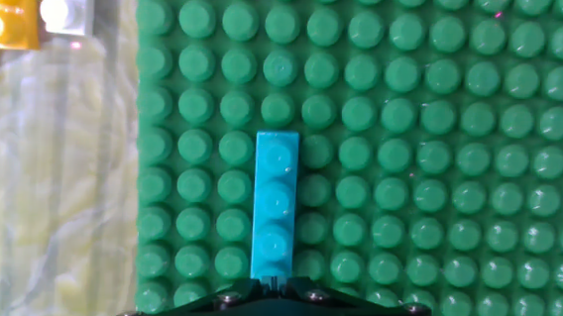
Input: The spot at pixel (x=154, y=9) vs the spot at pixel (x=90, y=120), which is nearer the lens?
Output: the spot at pixel (x=154, y=9)
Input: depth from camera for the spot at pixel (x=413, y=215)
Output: about 14.4 inches
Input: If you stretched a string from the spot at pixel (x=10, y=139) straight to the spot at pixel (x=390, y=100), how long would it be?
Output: about 13.0 inches
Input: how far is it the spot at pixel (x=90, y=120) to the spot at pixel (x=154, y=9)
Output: about 5.1 inches
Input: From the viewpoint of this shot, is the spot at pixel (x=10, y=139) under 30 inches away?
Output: yes
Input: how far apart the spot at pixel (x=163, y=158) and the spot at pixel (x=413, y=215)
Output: about 8.1 inches
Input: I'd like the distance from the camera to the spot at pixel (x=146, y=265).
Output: about 14.0 inches
